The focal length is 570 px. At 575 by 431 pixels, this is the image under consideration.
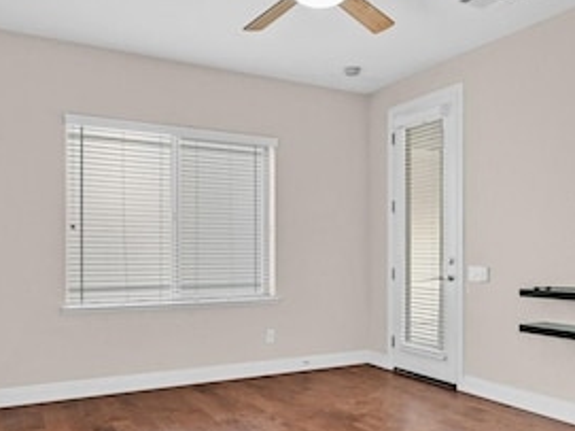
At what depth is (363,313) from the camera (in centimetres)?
578

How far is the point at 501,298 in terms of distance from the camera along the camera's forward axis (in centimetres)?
431

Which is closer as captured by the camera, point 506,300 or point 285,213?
point 506,300

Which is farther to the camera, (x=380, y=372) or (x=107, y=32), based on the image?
(x=380, y=372)

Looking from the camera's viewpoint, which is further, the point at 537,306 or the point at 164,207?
the point at 164,207

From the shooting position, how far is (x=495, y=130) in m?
4.44

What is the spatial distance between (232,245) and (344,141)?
1604 millimetres

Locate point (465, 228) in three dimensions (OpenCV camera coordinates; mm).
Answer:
(1466, 119, 4652)

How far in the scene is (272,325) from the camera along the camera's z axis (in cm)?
524

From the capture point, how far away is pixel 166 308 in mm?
4751

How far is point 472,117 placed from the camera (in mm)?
4648

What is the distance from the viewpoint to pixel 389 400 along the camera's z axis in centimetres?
429

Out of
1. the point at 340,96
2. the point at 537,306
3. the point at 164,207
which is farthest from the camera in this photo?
the point at 340,96

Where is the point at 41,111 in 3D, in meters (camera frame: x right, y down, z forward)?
(-1.86, -0.77, 4.39)

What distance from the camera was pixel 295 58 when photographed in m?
4.84

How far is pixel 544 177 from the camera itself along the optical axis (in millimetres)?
4047

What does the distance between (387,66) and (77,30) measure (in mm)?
2540

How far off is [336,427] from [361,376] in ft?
5.04

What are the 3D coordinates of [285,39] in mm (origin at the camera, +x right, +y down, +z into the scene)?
(-13, -1315, 4401)

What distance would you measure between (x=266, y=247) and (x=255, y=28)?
2.32m

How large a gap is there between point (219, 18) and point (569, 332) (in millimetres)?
3099

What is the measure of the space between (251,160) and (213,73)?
0.83 meters

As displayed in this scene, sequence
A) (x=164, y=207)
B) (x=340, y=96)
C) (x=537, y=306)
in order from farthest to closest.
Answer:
(x=340, y=96), (x=164, y=207), (x=537, y=306)
